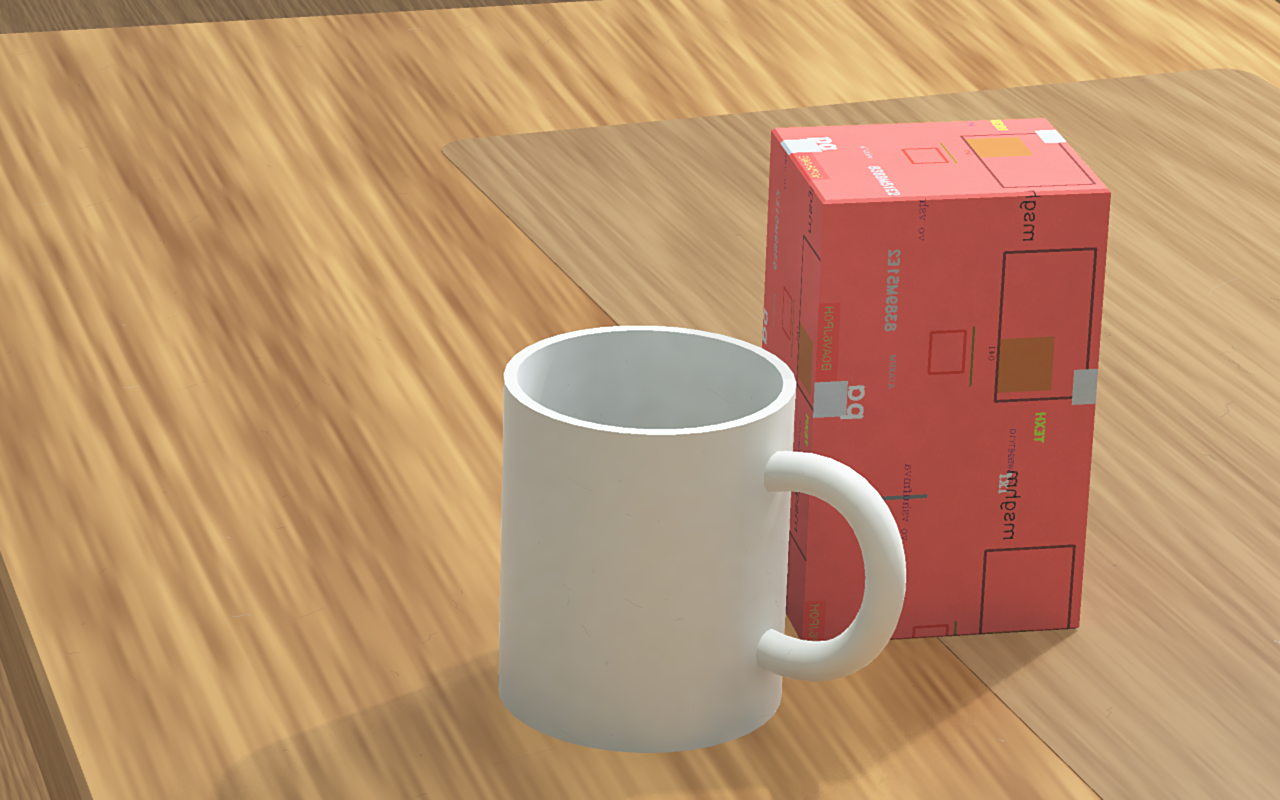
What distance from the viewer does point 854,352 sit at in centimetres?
112.4

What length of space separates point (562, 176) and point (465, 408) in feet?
0.685

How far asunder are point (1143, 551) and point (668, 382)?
16.3 cm

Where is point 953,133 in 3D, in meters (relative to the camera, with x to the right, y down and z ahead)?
(0.082, -0.070, 1.159)

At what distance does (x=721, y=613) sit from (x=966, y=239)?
0.382 ft

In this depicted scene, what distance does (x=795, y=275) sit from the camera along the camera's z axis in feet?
3.741

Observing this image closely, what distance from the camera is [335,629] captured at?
1155 mm

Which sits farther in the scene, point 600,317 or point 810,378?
point 600,317

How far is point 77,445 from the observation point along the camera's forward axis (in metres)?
1.264

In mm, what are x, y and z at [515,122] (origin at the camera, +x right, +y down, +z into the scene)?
(-43, -97, 1543)

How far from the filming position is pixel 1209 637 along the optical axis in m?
1.166

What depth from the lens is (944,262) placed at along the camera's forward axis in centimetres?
112.0

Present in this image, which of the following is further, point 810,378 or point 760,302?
point 760,302

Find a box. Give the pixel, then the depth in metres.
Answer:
(940, 363), 1.130 metres

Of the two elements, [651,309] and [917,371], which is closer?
[917,371]

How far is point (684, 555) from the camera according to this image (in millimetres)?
1075

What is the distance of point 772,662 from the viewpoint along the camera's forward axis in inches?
43.20

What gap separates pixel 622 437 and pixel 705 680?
0.069 m
